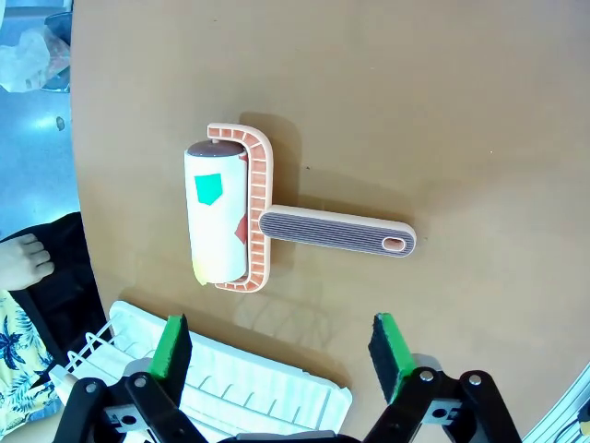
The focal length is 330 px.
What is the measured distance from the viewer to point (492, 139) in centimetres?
19.4

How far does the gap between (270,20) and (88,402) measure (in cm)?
24.0

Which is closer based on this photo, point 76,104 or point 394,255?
point 394,255

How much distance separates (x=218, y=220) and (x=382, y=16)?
17.7 cm

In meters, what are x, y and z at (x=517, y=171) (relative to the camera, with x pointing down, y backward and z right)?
(-0.040, -0.196, 0.155)

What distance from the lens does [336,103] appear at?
21.8 cm

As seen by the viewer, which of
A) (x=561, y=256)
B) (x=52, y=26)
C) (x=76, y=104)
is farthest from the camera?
(x=52, y=26)

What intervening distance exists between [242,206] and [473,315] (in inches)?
8.40

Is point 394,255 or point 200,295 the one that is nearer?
point 394,255

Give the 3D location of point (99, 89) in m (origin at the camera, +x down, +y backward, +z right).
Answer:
(-0.135, -0.267, -0.192)

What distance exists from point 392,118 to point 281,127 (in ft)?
0.261

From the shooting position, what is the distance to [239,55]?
22.0 cm

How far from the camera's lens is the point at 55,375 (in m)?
0.252

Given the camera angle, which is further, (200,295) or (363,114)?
(200,295)

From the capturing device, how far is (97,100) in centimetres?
27.3

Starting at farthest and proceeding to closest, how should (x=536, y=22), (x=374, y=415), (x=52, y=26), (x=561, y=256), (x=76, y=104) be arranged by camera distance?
(x=52, y=26) > (x=374, y=415) > (x=76, y=104) > (x=561, y=256) > (x=536, y=22)

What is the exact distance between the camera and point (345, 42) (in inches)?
7.74

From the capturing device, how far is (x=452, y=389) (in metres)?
0.103

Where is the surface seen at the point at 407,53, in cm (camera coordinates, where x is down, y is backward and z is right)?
(-11.3, -18.8, 7.2)

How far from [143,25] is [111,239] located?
0.244 metres

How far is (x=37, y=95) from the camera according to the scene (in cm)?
129.7

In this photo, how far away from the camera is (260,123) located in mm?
239

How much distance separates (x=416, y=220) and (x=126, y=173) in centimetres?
27.2
